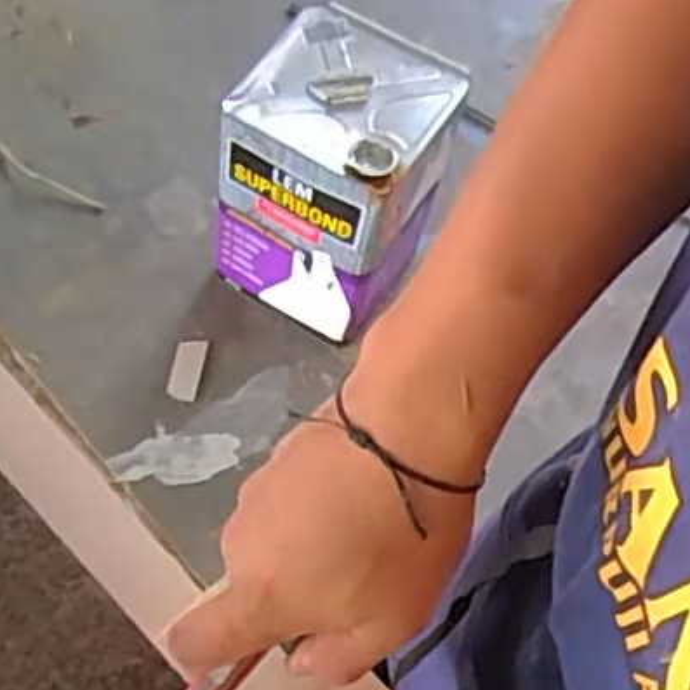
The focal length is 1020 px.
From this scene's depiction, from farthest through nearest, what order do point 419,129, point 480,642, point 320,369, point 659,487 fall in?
1. point 320,369
2. point 419,129
3. point 480,642
4. point 659,487

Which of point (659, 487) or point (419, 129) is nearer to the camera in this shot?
point (659, 487)

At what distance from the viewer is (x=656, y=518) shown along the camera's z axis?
29.8cm

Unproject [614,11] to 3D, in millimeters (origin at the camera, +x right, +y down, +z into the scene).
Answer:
(82, -102, 328)

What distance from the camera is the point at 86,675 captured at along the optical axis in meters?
0.394

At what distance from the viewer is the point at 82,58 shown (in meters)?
1.652

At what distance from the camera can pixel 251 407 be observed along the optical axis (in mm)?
1388

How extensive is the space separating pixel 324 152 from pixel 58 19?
0.738 metres

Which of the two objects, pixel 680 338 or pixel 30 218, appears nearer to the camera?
pixel 680 338

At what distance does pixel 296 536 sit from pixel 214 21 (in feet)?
5.018

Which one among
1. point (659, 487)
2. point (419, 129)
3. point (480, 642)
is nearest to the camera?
point (659, 487)

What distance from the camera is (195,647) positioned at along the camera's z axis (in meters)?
0.352

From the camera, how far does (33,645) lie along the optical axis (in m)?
0.398

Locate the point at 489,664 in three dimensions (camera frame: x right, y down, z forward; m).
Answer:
(0.072, 0.161, 0.509)

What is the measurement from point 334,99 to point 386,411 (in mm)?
964

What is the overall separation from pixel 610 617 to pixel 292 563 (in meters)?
0.106

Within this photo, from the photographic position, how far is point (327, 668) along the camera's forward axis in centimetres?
35.5

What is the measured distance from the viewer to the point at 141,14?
1.724m

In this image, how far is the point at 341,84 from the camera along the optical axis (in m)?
1.251

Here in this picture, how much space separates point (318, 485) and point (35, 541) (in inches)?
6.12

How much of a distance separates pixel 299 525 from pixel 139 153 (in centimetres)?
131.3

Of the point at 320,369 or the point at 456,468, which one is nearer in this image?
the point at 456,468

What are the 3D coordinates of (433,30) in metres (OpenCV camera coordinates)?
(0.152, -0.546, 1.837)
